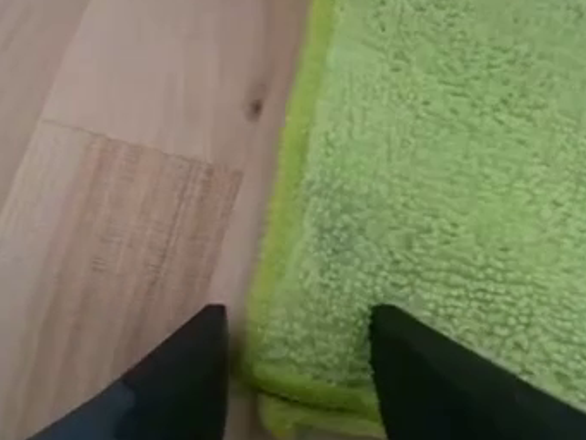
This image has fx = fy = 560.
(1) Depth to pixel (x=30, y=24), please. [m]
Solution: 0.115 metres.
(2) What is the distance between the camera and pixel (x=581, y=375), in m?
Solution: 0.102 metres.
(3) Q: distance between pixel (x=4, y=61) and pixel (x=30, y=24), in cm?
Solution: 0.9 centimetres.
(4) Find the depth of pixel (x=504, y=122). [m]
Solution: 0.115 metres.
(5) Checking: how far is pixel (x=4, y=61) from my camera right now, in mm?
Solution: 112 millimetres.
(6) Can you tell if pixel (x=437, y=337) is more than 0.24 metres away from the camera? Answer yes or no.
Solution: No.
